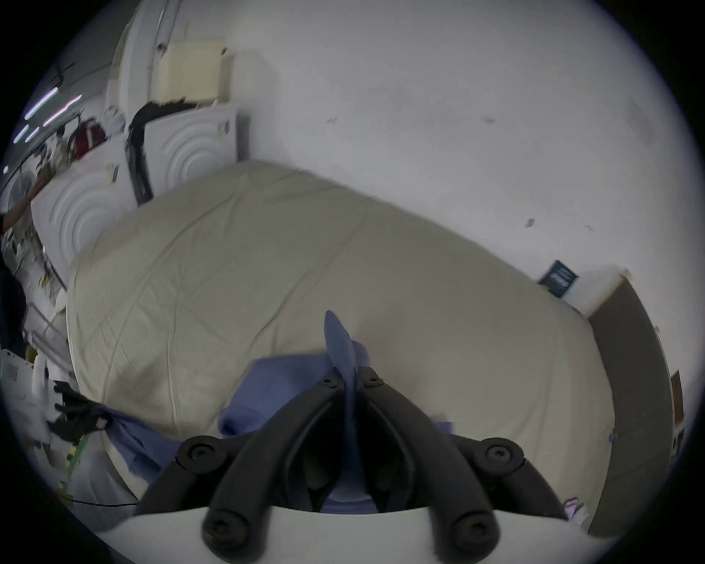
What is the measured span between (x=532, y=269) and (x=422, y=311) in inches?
28.71

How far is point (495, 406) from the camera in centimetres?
29.8

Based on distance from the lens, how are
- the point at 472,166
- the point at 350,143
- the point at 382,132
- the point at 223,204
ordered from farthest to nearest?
1. the point at 350,143
2. the point at 382,132
3. the point at 472,166
4. the point at 223,204

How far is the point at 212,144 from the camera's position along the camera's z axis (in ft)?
2.63

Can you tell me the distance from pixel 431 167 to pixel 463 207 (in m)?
0.21

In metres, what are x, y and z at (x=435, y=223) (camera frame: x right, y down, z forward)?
(0.330, -0.236, 0.773)

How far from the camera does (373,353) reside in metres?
0.35

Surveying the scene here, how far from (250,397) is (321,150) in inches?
41.10

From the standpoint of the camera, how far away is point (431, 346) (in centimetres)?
37.9

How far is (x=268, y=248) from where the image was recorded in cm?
48.3

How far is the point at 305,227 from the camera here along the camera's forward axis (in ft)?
1.87

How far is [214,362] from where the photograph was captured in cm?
27.9

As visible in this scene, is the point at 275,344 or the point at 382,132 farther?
the point at 382,132

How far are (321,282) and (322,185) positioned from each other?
55.2 cm

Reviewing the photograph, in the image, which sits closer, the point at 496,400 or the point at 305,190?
the point at 496,400

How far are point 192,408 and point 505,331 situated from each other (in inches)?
26.62

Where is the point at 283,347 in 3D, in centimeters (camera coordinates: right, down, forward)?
(-11.6, 10.9, 32.6)

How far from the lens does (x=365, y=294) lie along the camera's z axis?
440mm

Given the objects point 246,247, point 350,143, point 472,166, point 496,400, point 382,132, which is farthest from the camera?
point 350,143

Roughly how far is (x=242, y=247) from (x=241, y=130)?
115.8 cm

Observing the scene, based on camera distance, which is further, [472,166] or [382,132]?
[382,132]

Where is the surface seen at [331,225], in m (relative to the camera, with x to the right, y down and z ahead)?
(-0.063, -0.168, 0.599)

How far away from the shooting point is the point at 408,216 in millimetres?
758
